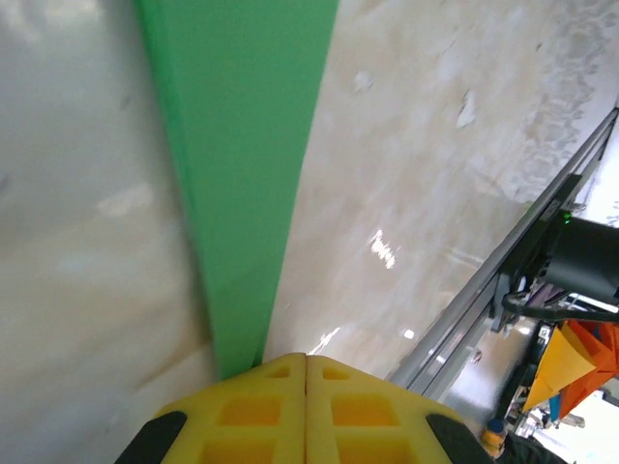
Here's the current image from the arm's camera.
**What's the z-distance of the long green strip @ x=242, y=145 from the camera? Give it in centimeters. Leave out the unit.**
6.1

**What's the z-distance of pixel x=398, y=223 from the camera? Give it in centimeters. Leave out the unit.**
11.8

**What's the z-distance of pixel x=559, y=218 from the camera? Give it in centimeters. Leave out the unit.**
32.1

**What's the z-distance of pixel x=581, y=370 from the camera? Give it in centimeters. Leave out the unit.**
65.1

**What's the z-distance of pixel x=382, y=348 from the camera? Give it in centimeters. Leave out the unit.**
14.5

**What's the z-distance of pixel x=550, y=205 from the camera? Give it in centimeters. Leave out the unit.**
33.4

